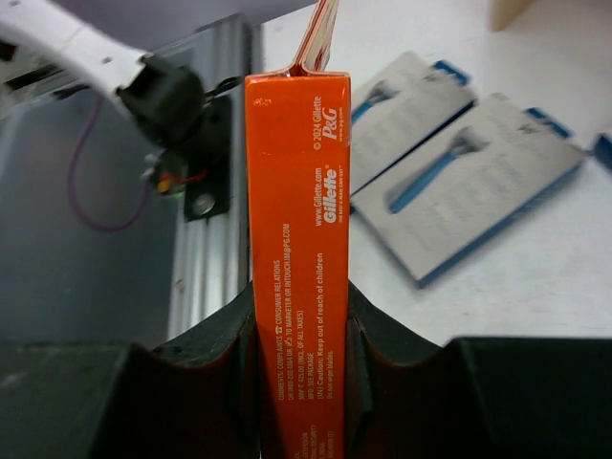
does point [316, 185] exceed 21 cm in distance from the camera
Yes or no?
No

